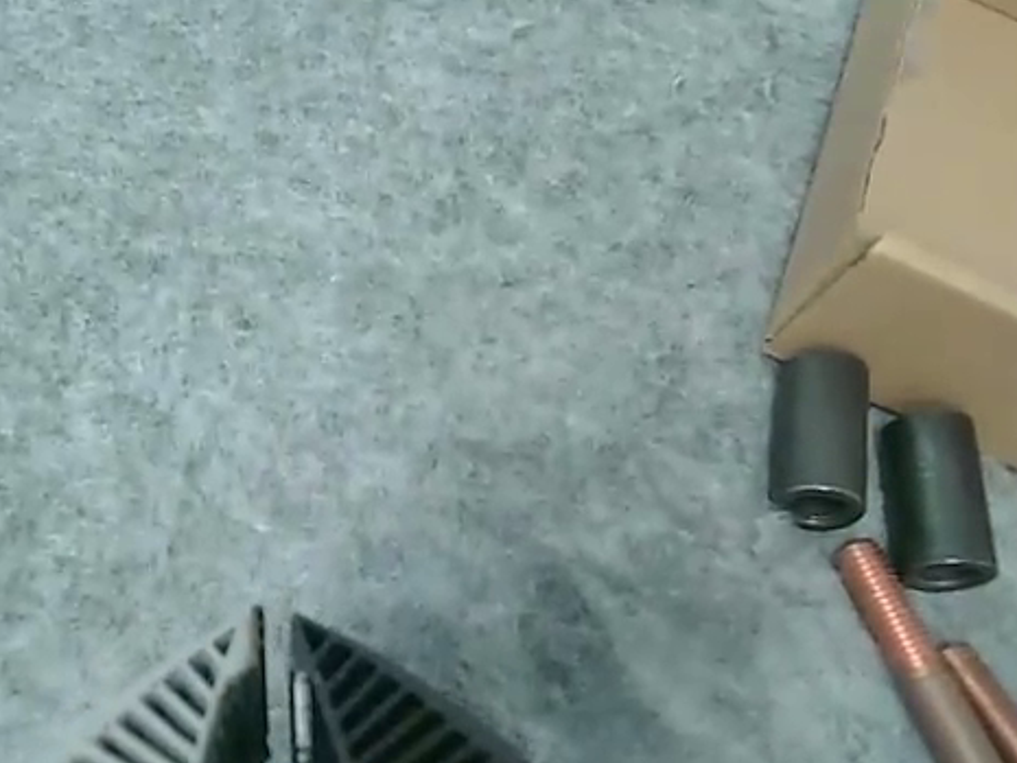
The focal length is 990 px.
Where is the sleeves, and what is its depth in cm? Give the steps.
Pixel: (939, 501)
Opposite edges: (919, 408), (947, 592)
Span in pixels = √((947 - 919)² + (592 - 408)²) = 186 px
Actual span ≈ 3.8 cm
Distance from the camera = focal length · actual span / span in pixels = 990 · 3.8 / 186 = 20.2 cm
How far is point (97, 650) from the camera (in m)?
0.17
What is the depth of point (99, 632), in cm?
17.7
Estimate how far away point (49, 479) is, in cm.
18.7
